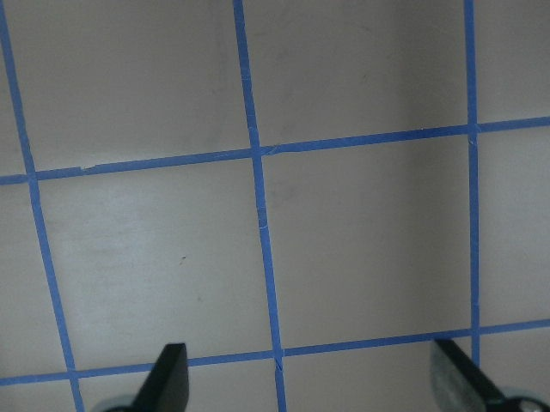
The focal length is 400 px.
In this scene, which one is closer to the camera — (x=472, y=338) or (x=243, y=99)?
(x=243, y=99)

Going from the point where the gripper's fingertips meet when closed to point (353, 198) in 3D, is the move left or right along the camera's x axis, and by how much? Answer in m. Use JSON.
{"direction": "right", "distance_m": 0.075}

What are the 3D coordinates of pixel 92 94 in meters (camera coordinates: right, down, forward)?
(-0.196, -0.118, 0.424)

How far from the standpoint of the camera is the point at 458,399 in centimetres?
12.2

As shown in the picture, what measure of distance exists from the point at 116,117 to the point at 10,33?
5.31 inches

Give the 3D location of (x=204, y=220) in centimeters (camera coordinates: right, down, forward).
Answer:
(-8.1, 1.6, 45.0)

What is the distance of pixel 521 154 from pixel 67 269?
1.732 feet

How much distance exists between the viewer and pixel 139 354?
475 millimetres

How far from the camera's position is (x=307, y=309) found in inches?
18.53

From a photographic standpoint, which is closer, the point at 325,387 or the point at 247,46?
the point at 247,46

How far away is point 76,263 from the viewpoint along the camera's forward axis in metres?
0.45

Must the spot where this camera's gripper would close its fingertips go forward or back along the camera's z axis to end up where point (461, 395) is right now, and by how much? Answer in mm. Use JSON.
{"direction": "back", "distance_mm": 41}

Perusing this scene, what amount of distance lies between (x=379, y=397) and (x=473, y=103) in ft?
1.20

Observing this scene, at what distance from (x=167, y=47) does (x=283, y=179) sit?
0.607 feet

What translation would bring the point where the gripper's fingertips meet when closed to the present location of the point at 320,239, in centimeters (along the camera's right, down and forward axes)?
(3.8, -1.9, 29.7)

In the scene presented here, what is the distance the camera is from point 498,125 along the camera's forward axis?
43.9 centimetres

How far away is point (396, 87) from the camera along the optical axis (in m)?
0.43

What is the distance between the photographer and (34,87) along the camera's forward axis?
16.57 inches

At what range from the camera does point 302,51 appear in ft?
1.38

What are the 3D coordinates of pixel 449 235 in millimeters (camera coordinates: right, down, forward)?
(198, 34, 459)

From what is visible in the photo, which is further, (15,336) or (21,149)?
(15,336)

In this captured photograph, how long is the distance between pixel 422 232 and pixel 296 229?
0.14m

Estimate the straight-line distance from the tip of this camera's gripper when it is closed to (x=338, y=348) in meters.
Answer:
0.34

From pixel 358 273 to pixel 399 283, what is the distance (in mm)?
50

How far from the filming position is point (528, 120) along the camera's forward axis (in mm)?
439
